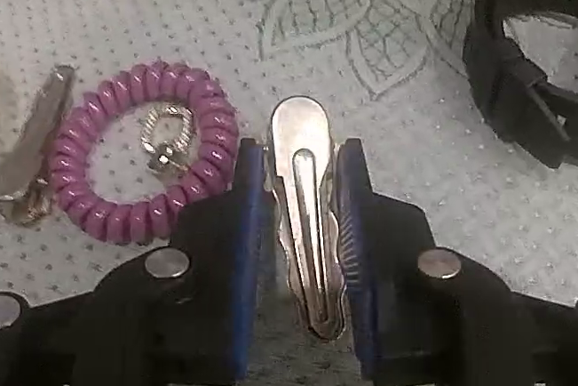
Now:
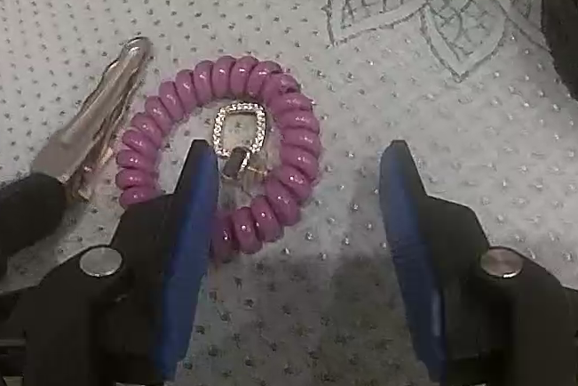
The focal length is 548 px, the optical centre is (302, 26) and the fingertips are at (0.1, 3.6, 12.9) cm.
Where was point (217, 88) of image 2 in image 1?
[150, 90]
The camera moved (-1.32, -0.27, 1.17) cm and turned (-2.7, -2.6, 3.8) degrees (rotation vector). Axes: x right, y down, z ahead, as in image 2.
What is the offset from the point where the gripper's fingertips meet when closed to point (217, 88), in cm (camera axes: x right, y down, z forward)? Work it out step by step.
In image 1: (150, 90)
Lens distortion: too large to triangulate
Depth by eye ~ 14.4 cm
Right of the camera = (x - centre x) * depth / focal length = (217 - 302) * 14.4 / 548 = -2.2 cm
Down from the camera = (y - centre y) * depth / focal length = (88 - 26) * 14.4 / 548 = 1.6 cm
From the fingertips = (right, down, depth) - fingertips = (-2.2, 1.6, 14.4) - (0.1, 3.6, 12.9) = (-2.3, -2.0, 1.5) cm
Between the fingers? no
